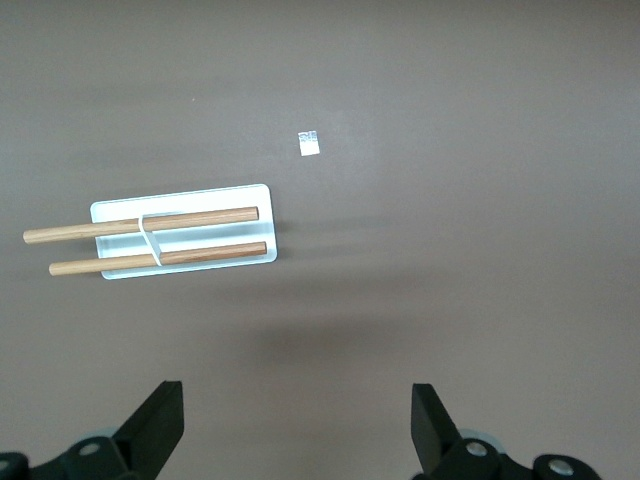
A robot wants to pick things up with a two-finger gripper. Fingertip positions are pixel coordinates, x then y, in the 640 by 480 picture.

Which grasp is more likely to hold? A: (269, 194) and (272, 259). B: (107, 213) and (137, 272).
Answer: B

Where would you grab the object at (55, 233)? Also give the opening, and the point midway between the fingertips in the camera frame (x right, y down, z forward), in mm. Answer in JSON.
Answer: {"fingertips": [[149, 205], [158, 271]], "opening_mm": 73, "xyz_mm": [-185, -6, 423]}

